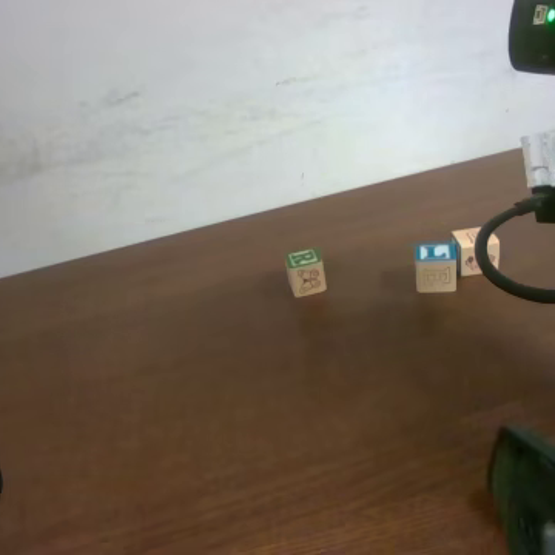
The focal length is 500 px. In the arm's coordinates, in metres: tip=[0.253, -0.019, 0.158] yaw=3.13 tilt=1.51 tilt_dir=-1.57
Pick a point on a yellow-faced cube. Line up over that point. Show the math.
Yellow-faced cube: at (302, 262)
Spot straight below the gripper: below the image
Error right in the image: about 0.020 m
Error up in the image: about 0.326 m
Image right, in the arm's axes = (cos(yaw), sin(yaw)) = (cos(3.13), sin(3.13)) = (-1.000, 0.012)
Image up, in the arm's axes = (-sin(yaw), cos(yaw)) = (-0.012, -1.000)
Move = error right * image right + error up * image up = 0.020 * (-1.000, 0.012) + 0.326 * (-0.012, -1.000) = (-0.024, -0.326) m
New position = tip + move = (0.253, -0.019) + (-0.024, -0.326) = (0.229, -0.345) m
Distance to move = sqrt((-0.024)^2 + (-0.326)^2) = 0.327 m
Lined up to begin with (within 0.02 m)? 0.327 >= 0.02, so no
